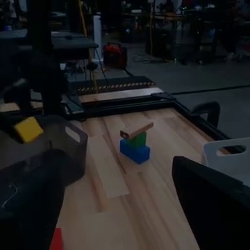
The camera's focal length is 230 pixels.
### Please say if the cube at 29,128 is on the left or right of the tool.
That's left.

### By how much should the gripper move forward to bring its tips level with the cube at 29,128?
The cube at 29,128: 22.7 centimetres.

